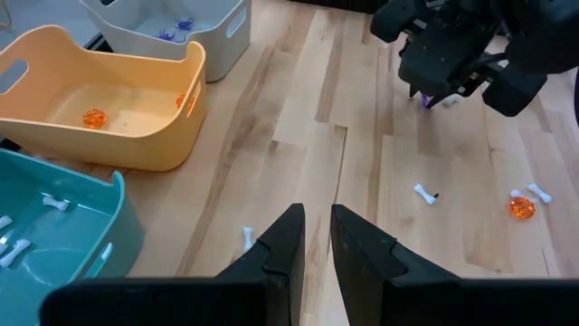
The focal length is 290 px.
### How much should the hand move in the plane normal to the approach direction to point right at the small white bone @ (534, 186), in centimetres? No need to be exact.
Move the gripper 26 cm right and 8 cm down.

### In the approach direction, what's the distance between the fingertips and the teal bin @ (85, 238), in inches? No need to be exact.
5 in more.

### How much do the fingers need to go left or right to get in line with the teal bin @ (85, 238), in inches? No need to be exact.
It comes to 8 in left.

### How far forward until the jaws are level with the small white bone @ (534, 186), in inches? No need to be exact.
About 8 in, forward only.

